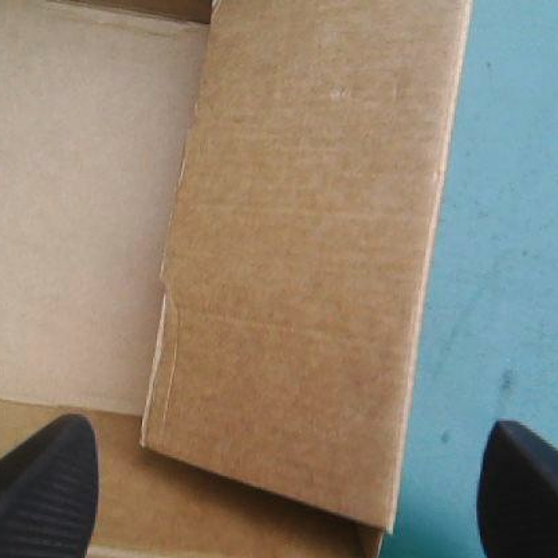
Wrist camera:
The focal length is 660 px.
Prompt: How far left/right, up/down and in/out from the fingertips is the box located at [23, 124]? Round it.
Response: Left 12 centimetres, up 4 centimetres, forward 21 centimetres.

